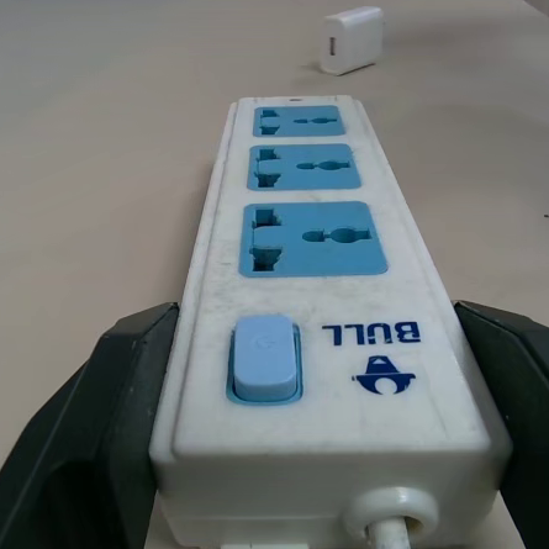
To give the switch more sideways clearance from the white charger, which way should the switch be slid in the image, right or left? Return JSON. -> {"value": "left"}
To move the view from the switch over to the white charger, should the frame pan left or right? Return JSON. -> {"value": "right"}
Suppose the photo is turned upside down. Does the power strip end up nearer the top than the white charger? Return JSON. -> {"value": "yes"}
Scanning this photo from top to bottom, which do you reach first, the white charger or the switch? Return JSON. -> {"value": "the white charger"}
